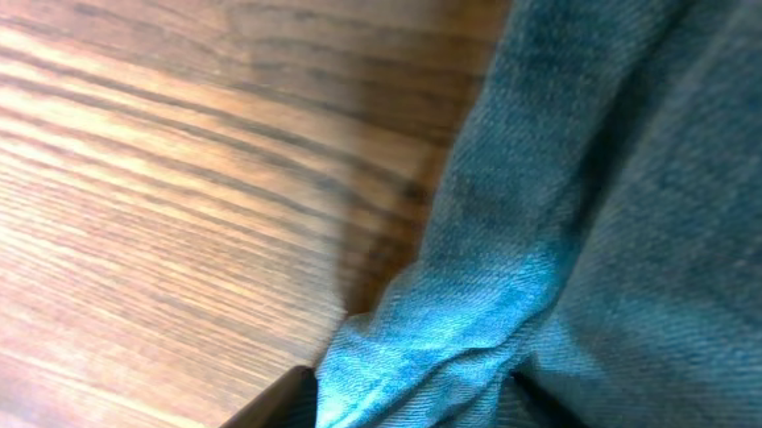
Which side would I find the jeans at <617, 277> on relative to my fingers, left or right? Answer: Right.
